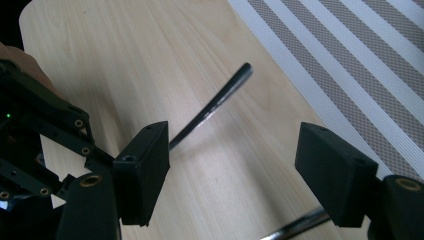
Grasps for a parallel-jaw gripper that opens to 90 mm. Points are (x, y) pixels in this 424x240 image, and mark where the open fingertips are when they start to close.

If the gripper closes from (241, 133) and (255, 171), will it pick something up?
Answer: No

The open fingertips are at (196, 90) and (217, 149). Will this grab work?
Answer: Yes

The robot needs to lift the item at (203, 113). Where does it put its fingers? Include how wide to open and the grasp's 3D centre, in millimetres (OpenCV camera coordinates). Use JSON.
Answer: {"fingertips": [[204, 100], [218, 133]], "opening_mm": 31, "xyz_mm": [0, -4, 172]}

